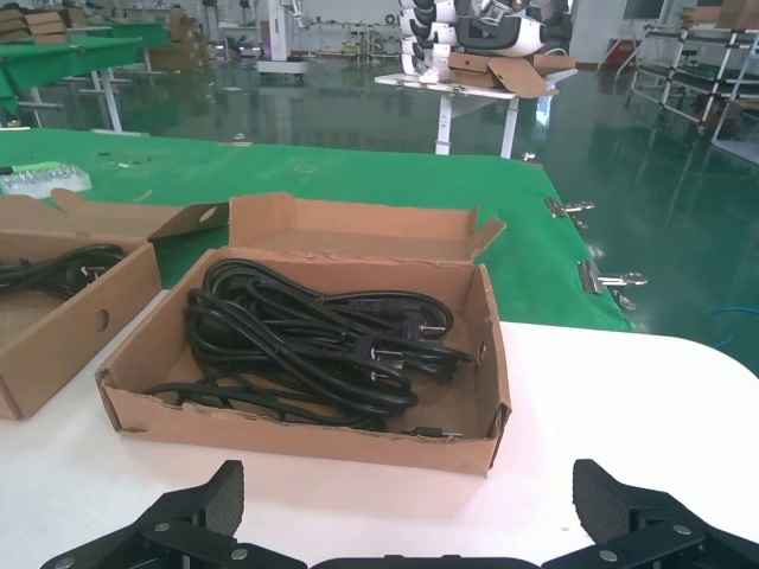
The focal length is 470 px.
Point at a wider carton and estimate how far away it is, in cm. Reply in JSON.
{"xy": [409, 242], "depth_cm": 57.8}
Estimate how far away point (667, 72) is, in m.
4.000
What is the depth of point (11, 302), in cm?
43.5
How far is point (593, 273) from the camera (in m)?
0.511
